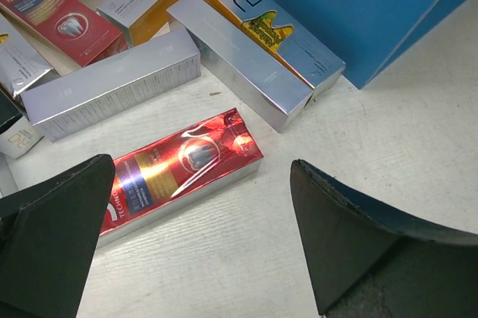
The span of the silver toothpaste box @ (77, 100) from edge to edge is 0.05 meters.
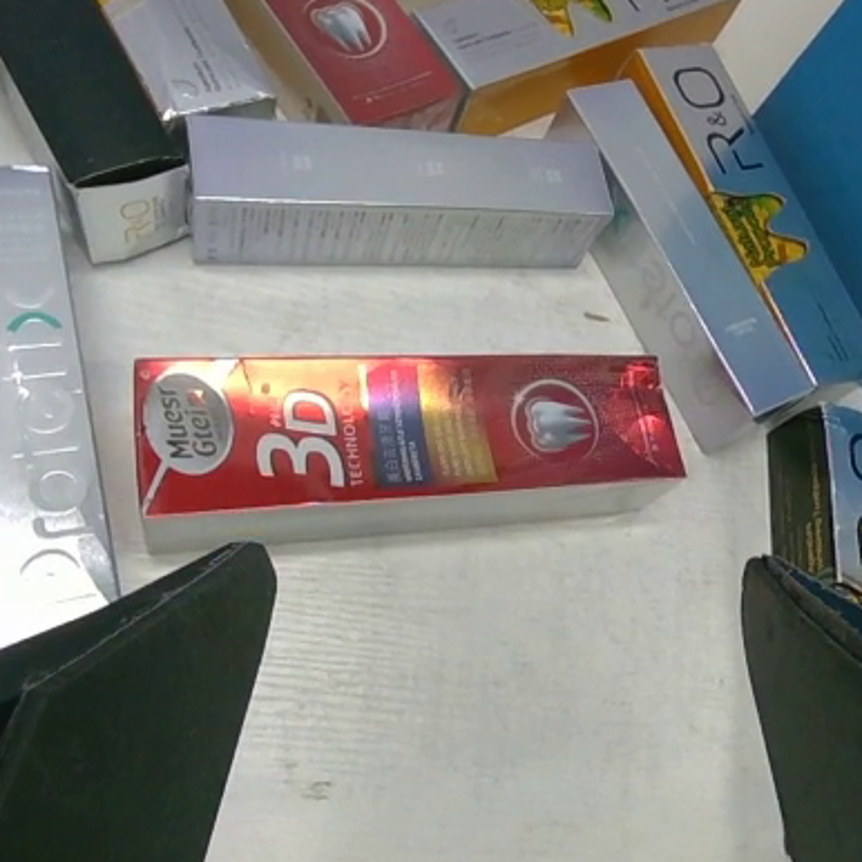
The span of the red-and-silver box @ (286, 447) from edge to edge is 0.06 meters.
